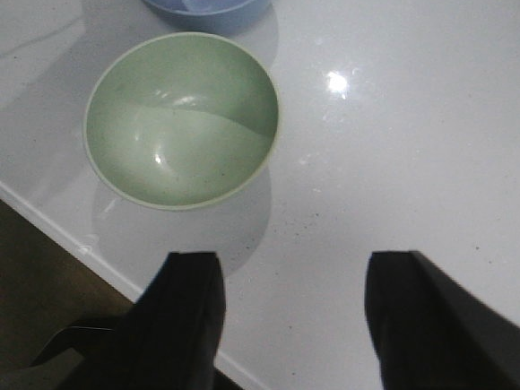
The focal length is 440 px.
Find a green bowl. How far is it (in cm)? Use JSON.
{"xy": [182, 114], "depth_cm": 36.1}
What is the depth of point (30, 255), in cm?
107.2
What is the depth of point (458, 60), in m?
0.388
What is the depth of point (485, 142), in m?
0.359
